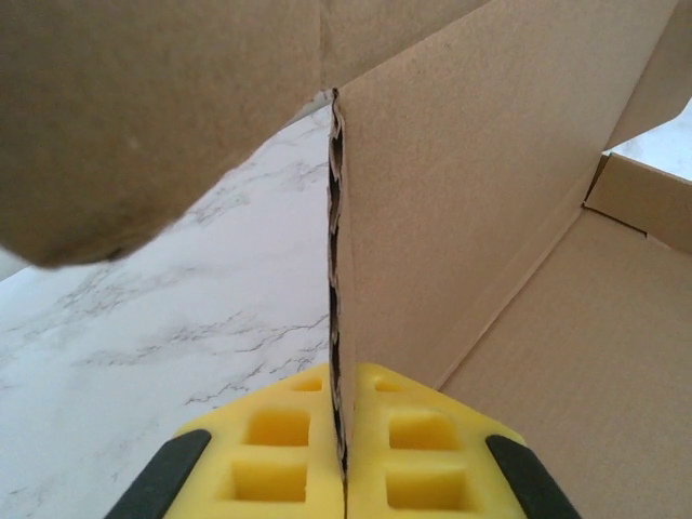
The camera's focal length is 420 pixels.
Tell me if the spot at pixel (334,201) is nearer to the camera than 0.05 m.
No.

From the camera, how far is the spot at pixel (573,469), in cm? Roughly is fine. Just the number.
21

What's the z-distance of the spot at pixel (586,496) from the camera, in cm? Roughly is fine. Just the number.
20

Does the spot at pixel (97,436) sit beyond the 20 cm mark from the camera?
Yes.

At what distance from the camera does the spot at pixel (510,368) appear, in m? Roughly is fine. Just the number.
0.25

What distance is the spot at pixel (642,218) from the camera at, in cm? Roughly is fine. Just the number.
30

